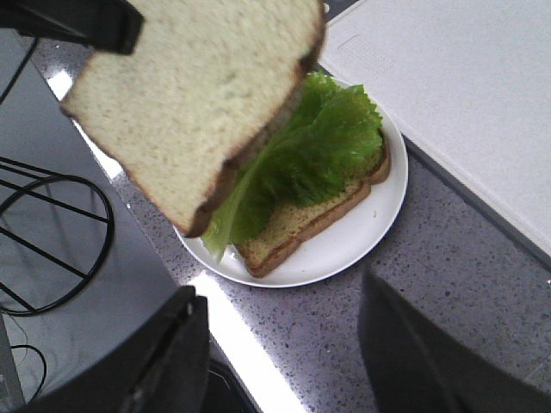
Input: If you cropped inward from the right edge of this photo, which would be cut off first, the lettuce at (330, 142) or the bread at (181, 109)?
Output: the lettuce
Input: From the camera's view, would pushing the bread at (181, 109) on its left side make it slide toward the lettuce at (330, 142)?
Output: yes
